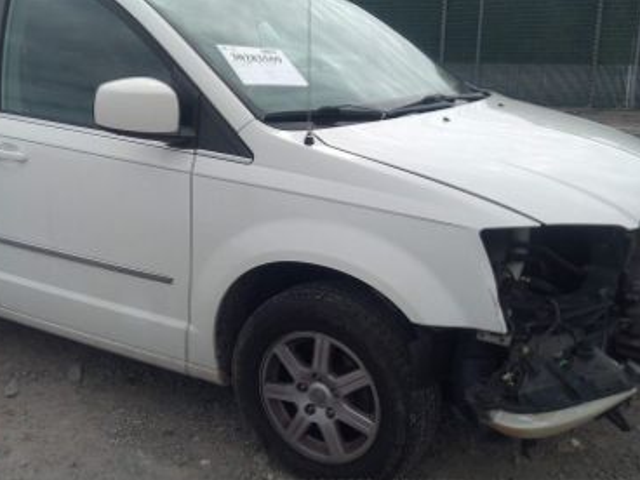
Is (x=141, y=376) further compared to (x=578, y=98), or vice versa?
(x=578, y=98)

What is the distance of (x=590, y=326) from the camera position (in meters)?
2.79

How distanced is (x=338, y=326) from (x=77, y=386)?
1622 mm

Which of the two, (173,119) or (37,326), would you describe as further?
(37,326)

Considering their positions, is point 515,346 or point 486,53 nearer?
point 515,346

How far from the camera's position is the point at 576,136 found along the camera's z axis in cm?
337

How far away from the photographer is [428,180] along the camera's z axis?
2598 millimetres

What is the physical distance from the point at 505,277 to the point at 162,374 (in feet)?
6.35

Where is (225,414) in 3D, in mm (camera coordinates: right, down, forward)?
(-419, 772, 3528)

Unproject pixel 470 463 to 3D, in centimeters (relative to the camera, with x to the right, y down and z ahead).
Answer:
(58, 87, 319)

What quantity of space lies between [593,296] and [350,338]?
2.72 ft

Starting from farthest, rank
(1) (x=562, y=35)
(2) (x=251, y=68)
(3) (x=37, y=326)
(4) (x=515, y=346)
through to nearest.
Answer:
(1) (x=562, y=35) > (3) (x=37, y=326) > (2) (x=251, y=68) > (4) (x=515, y=346)

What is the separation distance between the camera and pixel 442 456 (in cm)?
321

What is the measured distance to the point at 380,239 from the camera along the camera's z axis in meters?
2.63

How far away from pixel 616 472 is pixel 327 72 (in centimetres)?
193

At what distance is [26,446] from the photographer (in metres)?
3.24

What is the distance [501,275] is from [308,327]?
0.68 metres

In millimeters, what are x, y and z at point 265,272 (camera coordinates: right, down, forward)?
(-200, 117, 2927)

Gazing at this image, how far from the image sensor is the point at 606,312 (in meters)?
2.82

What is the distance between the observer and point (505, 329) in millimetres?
2500

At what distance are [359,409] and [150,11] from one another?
5.50ft

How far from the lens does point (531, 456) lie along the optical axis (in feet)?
10.6

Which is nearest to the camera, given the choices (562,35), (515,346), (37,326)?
(515,346)
